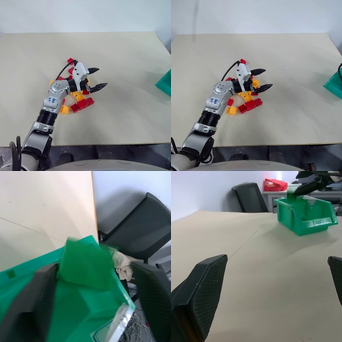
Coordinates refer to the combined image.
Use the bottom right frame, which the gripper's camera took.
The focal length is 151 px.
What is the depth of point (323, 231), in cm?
50.3
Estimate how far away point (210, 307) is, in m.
0.07
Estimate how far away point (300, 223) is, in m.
0.44
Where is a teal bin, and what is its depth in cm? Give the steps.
Location: (305, 215)
Edge pixels: (277, 218), (332, 206)
Apparent size = sqrt((332 - 277)^2 + (218 - 206)^2) = 56 px
True size: about 19.6 cm
Depth = focal length * true size / apparent size = 151 * 19.6 / 56 = 52.9 cm
